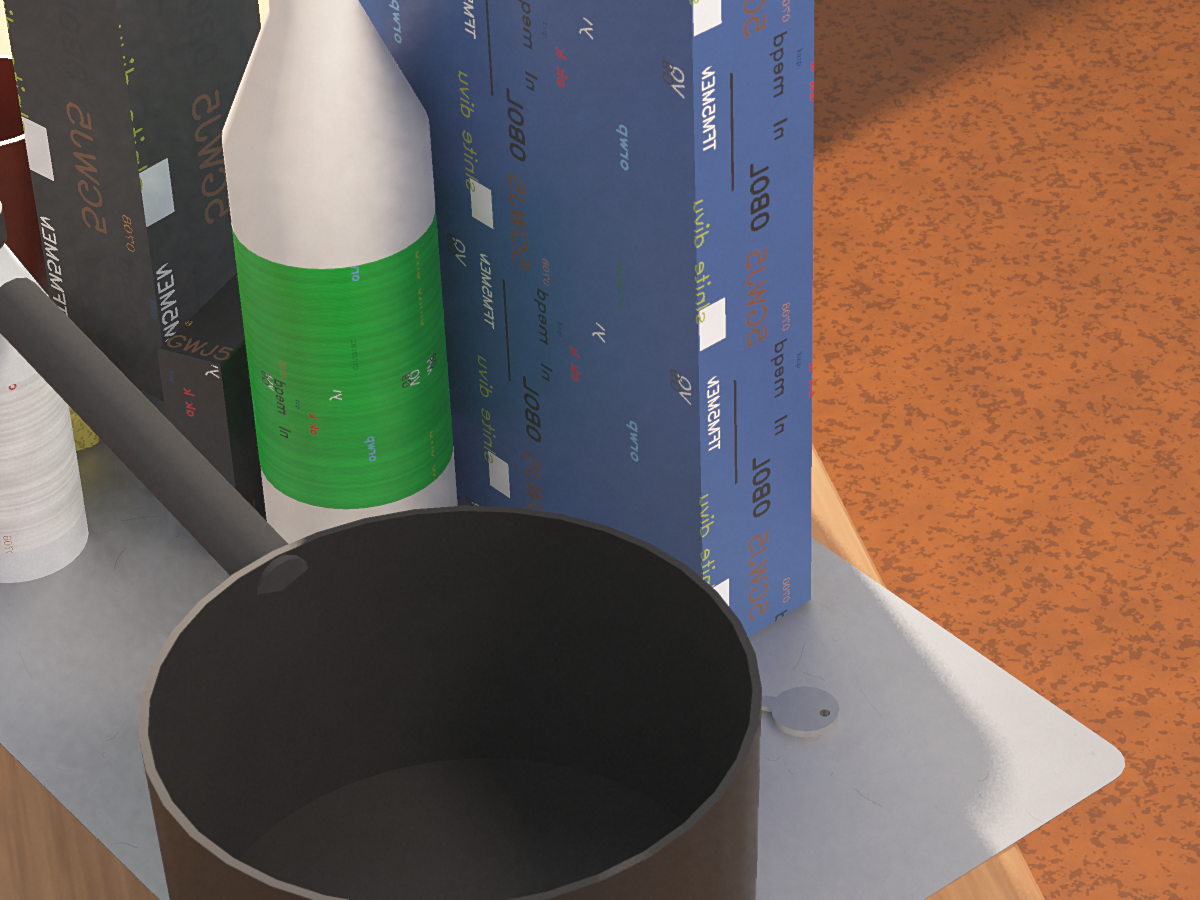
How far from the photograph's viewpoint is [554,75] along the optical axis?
1155mm

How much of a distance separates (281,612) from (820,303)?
1739mm

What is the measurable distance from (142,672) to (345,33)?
0.260 metres

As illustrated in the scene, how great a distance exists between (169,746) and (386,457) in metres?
0.200

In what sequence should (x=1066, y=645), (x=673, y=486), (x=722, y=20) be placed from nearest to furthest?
(x=722, y=20)
(x=673, y=486)
(x=1066, y=645)

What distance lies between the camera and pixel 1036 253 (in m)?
2.889

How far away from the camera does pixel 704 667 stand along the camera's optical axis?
3.665 ft

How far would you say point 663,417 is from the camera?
3.918ft

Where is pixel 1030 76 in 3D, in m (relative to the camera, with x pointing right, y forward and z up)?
(0.409, 3.136, 0.355)

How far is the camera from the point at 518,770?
119.5 centimetres

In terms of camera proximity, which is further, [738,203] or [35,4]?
[35,4]

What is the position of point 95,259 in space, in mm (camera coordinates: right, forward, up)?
(-211, 1377, 79)

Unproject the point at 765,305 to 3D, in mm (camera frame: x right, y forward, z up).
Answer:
(59, 1174, 51)

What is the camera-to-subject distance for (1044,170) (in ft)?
9.840

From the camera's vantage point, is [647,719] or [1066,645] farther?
[1066,645]

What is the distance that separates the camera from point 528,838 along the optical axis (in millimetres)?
1166

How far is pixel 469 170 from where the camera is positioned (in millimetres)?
1224

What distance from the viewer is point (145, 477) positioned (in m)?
1.156

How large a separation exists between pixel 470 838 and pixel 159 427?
18.2 cm

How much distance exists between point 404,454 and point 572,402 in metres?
0.070

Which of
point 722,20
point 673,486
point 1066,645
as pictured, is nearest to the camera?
point 722,20

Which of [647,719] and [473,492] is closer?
[647,719]

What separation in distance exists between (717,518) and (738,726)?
5.13 inches
